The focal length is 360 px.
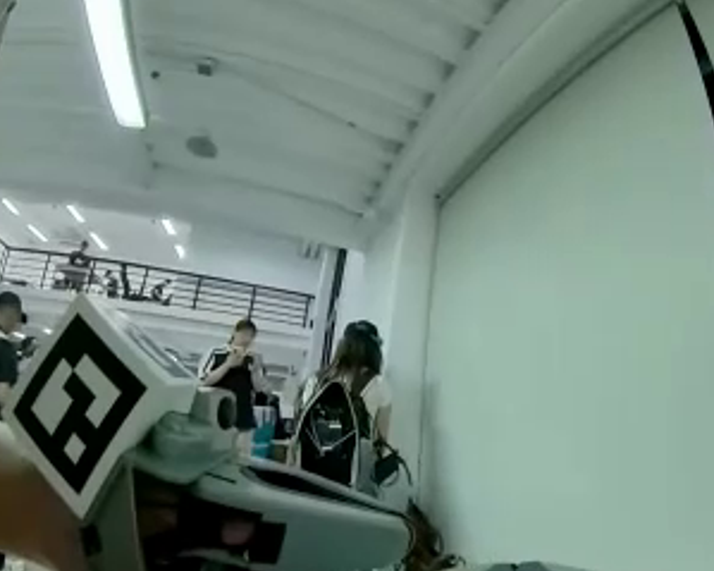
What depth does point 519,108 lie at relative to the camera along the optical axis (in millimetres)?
1600

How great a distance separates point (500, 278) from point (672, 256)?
2.589 feet

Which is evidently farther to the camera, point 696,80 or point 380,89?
point 380,89

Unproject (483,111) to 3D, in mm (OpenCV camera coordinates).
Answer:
(541, -875, 1700)

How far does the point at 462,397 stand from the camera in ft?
4.856

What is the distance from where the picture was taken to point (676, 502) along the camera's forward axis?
430 mm

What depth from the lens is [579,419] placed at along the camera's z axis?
78.4cm

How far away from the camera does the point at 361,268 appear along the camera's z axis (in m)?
3.349

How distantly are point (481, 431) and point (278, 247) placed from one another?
24.436ft

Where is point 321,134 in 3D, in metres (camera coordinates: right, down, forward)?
(-0.276, -0.999, 2.594)

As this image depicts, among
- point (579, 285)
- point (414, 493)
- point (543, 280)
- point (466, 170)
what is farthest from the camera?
point (466, 170)

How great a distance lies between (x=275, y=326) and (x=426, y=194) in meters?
5.940

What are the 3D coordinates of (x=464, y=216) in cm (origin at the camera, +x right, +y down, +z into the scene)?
(55.1, -39.0, 194.6)

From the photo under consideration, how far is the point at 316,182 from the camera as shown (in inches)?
122.43

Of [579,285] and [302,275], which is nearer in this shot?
[579,285]

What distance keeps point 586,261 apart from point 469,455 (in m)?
0.894

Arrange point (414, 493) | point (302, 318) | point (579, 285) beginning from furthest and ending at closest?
point (302, 318) > point (414, 493) > point (579, 285)

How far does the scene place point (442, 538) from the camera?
4.458ft

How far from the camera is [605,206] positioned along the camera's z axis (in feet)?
2.992

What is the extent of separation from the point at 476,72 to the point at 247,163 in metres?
1.895

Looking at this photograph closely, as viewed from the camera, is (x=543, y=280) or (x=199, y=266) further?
(x=199, y=266)

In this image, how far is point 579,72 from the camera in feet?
4.092

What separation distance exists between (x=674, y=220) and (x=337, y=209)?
2.947 metres
